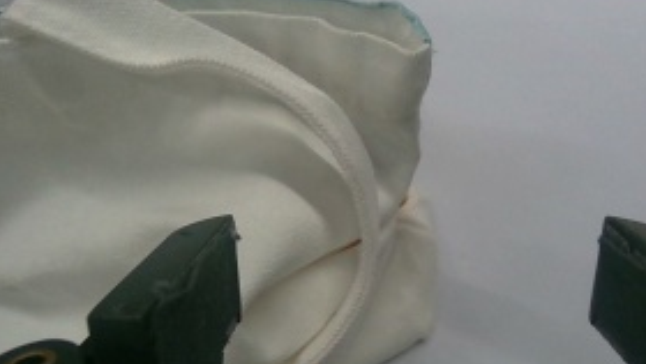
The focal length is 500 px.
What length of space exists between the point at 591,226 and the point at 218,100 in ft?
0.550

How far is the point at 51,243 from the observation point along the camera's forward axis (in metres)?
0.180

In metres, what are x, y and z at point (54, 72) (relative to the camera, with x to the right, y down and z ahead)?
(-0.082, -0.033, 0.166)

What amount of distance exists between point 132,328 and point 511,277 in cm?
17.8

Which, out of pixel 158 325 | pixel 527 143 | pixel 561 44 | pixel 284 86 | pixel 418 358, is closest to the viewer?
pixel 158 325

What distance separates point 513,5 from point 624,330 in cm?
29.5

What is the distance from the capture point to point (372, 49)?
0.148 meters

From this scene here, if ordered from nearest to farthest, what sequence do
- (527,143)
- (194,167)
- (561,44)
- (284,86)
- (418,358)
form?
(284,86) → (194,167) → (418,358) → (527,143) → (561,44)

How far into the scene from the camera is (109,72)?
0.545ft

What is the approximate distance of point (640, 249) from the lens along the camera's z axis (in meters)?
0.079

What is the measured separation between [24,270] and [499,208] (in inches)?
7.62

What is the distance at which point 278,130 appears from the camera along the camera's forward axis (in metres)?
0.157

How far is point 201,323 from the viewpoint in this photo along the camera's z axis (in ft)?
0.262

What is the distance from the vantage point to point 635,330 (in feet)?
0.254

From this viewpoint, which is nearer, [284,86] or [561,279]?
[284,86]

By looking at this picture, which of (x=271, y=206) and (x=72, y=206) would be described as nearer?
(x=271, y=206)

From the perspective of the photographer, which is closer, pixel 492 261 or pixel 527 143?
pixel 492 261

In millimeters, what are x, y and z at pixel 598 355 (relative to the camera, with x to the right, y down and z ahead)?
(106, 67, 179)

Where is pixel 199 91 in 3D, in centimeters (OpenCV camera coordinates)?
(-3.8, -2.8, 16.5)

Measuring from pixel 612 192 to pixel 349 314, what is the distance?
0.485ft

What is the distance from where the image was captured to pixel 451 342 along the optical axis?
0.196 m

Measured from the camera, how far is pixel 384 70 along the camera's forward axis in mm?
148
